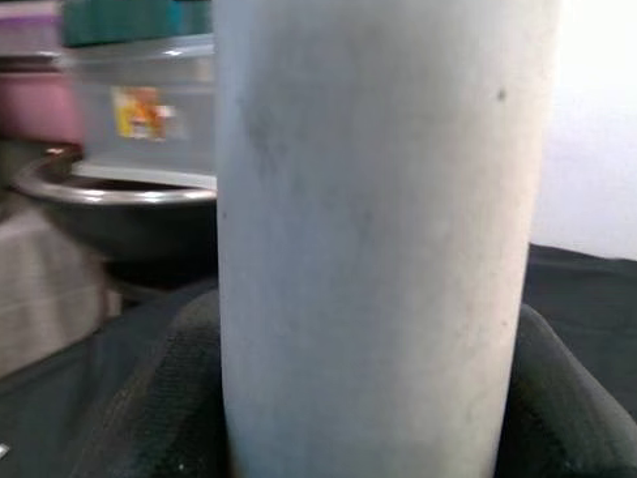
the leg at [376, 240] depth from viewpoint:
5.1cm
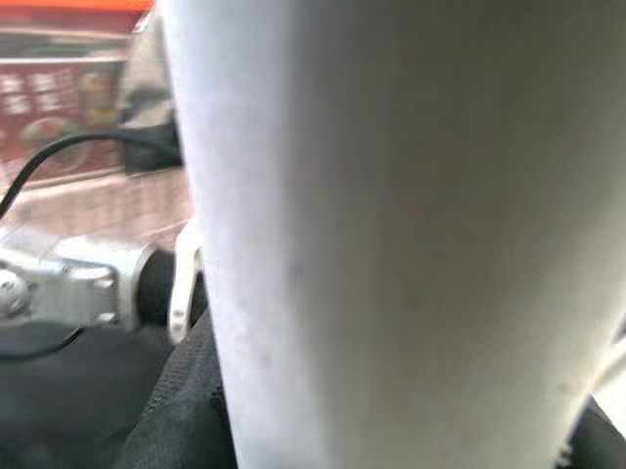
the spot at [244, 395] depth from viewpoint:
6.6cm
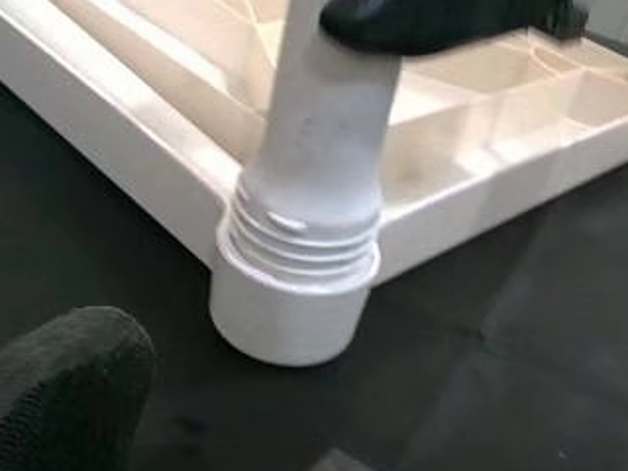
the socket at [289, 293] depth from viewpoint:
26.0cm
